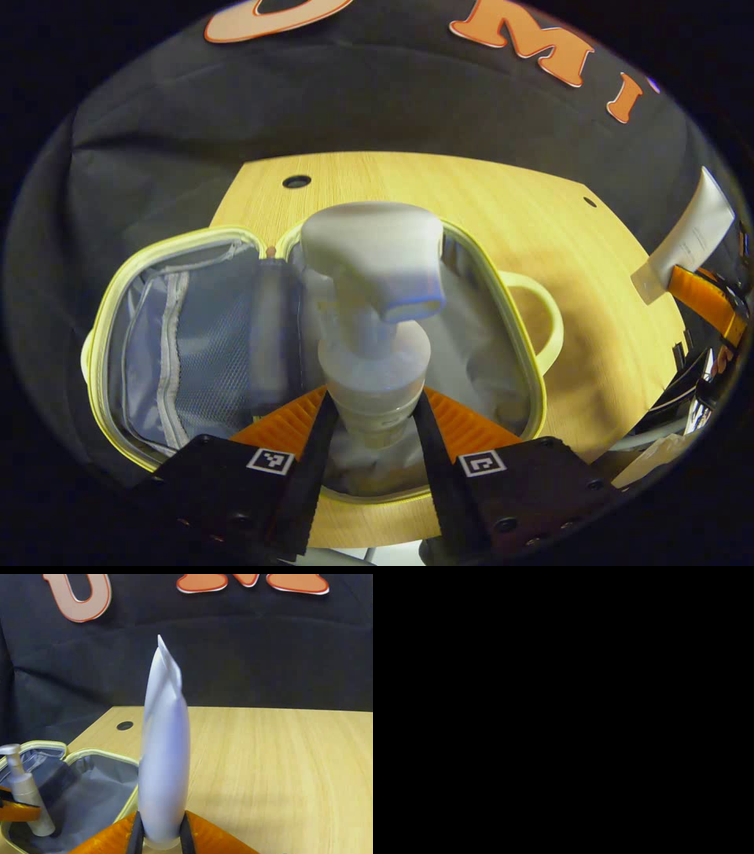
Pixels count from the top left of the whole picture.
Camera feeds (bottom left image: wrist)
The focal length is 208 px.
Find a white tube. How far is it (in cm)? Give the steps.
Pixel: (164, 756)
Edge pixels: (141, 740), (189, 743)
Size in pixels = sqrt((189 - 141)^2 + (743 - 740)^2) = 48 px
Actual size ≈ 2.5 cm
Distance = focal length * actual size / size in pixels = 208 * 2.5 / 48 = 10.8 cm
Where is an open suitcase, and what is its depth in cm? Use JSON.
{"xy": [91, 795], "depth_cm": 38.8}
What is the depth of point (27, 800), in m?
0.24
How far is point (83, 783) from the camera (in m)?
0.42
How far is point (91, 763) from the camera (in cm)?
43.4
